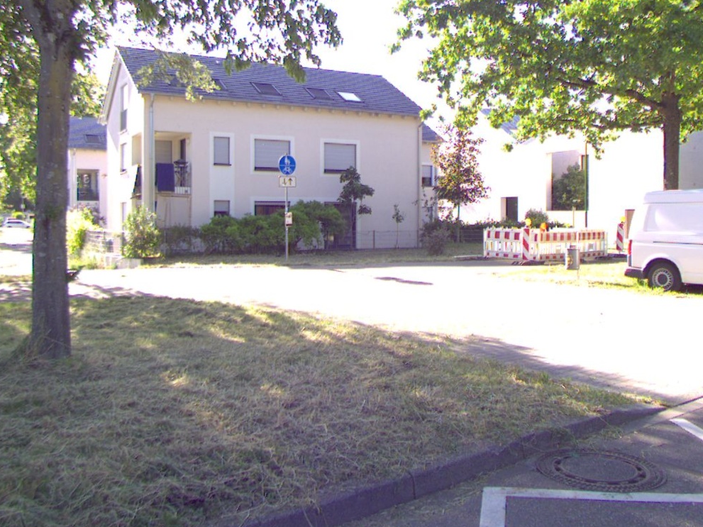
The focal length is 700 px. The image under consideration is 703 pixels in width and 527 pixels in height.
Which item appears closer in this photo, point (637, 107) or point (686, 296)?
point (686, 296)

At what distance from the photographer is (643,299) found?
12498mm

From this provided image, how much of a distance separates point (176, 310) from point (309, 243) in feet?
66.5

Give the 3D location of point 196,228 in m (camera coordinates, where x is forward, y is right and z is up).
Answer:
(29.55, -6.55, 1.41)

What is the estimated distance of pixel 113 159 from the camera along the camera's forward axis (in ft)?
122

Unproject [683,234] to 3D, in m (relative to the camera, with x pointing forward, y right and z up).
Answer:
(14.24, 6.69, 0.58)

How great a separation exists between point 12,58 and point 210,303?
10749 millimetres

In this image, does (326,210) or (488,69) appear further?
(326,210)

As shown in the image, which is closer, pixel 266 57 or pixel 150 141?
pixel 266 57

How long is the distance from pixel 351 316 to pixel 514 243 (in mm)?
16461

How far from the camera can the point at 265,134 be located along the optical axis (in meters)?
33.2

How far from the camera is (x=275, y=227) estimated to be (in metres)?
30.2

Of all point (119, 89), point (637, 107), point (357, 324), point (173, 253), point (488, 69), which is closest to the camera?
point (357, 324)

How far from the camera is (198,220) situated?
31.9 metres

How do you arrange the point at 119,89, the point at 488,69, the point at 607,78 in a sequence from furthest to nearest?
1. the point at 119,89
2. the point at 488,69
3. the point at 607,78

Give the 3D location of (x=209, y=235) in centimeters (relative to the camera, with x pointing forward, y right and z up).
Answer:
(2981, -603, 114)

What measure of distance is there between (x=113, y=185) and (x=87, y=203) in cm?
1880

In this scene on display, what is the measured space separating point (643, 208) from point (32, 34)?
12843 mm

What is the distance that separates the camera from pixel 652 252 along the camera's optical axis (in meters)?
14.8

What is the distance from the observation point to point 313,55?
7.35m

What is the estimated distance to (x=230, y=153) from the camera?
32490mm

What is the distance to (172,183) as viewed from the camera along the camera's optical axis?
3097cm

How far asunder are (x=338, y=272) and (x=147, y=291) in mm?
5825
